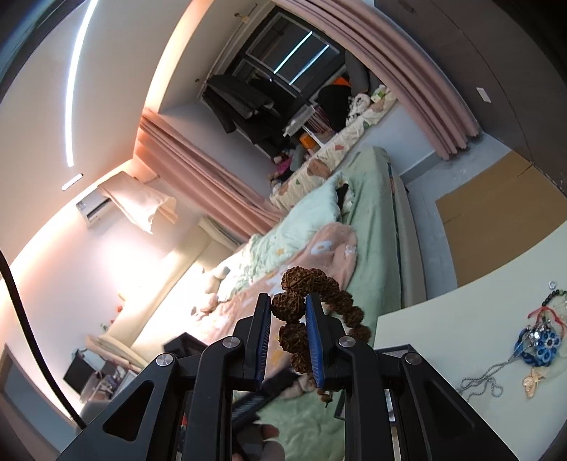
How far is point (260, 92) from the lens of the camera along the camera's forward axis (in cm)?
209.3

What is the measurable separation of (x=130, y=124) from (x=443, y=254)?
9.169ft

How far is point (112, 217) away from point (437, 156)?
3.096 meters

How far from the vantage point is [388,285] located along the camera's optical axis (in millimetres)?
491

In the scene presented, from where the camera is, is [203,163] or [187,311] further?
[203,163]

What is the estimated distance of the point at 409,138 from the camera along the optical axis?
4.358 feet

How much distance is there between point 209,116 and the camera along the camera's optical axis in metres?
2.409

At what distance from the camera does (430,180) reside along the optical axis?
50.61 inches

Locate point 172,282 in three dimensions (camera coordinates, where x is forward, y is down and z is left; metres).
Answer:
(1.962, 0.505, 1.111)

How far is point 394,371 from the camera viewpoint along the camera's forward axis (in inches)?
2.37

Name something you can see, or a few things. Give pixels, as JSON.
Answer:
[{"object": "brown walnut-bead bracelet", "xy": [289, 307]}]

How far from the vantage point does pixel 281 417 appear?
0.350 meters

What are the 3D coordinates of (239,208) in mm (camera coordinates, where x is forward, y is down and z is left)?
(2182, -226, 444)

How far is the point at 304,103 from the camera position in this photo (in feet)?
7.418

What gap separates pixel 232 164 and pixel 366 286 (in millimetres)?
2058

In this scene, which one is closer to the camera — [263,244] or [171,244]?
[263,244]

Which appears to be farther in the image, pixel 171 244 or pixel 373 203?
pixel 171 244

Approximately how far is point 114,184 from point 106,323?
1457mm
